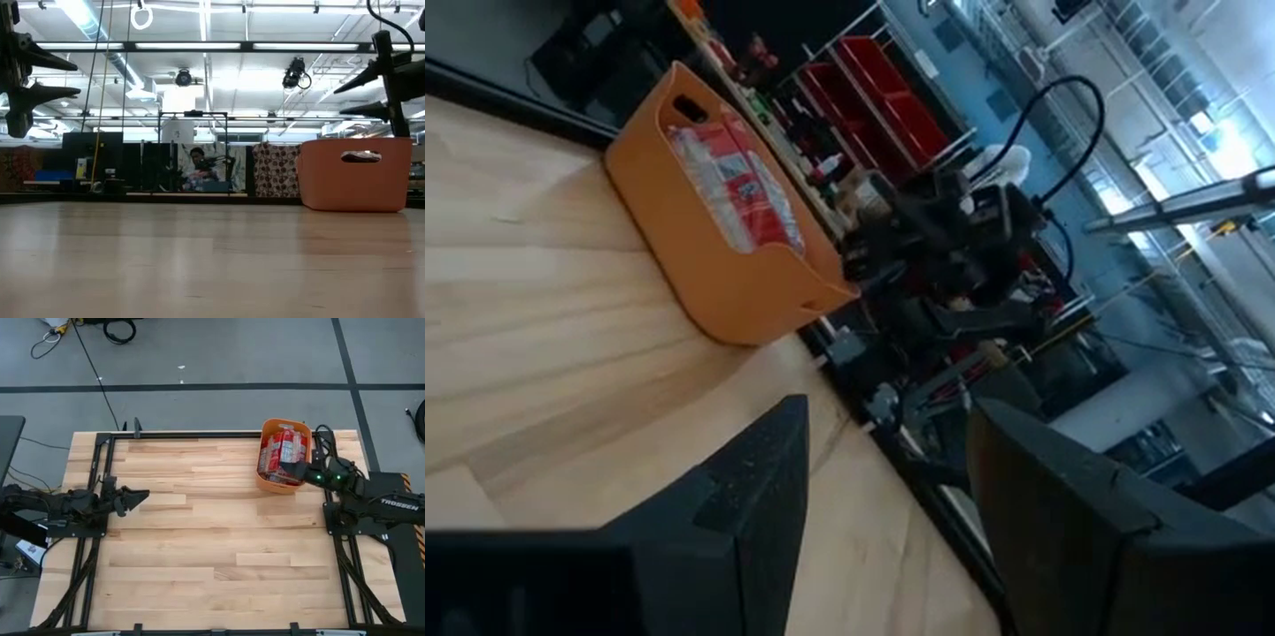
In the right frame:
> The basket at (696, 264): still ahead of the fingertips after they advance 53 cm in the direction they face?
No
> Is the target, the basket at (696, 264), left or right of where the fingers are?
Left
